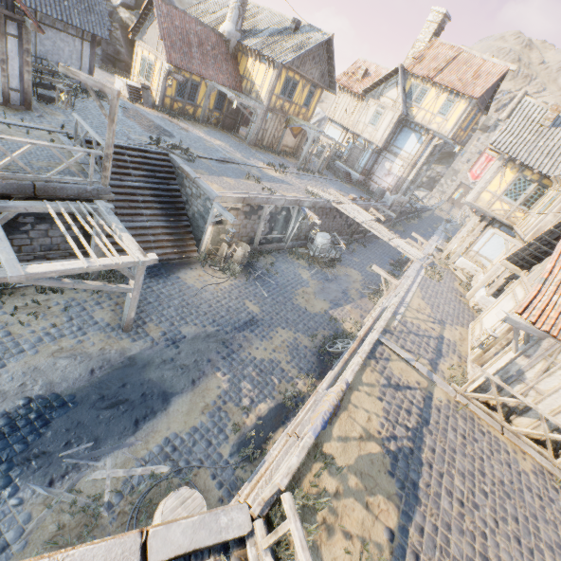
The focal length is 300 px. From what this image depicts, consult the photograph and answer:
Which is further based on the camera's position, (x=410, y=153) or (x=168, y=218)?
(x=410, y=153)

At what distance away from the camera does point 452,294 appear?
1652 centimetres

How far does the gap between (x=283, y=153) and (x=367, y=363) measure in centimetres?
2248

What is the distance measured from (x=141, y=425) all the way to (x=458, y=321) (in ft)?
43.6

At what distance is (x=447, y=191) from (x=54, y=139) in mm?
60653

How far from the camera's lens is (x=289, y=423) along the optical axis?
986 centimetres

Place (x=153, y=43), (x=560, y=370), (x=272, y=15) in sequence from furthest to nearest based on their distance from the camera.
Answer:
(x=272, y=15) > (x=153, y=43) > (x=560, y=370)

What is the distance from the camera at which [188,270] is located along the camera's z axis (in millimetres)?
13933

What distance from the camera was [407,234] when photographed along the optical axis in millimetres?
32983

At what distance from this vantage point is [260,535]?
4128mm

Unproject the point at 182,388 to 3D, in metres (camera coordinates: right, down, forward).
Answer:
(-3.02, 3.30, 9.27)

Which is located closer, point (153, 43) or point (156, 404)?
point (156, 404)

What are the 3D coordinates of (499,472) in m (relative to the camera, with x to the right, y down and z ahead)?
(5.38, 4.71, 7.39)

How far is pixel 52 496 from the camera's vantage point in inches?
243

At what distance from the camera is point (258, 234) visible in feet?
56.5

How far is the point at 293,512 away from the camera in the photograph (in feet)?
12.0

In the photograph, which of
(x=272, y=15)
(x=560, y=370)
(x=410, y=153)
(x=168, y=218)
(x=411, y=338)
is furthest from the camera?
(x=410, y=153)

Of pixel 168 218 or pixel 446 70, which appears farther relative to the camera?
pixel 446 70

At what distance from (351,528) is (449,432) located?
13.9 ft

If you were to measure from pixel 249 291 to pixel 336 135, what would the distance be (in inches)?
1011

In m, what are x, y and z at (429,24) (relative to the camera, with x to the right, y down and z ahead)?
(12.74, -21.91, 26.21)

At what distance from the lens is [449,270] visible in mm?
20098

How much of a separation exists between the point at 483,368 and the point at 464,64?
26645 millimetres
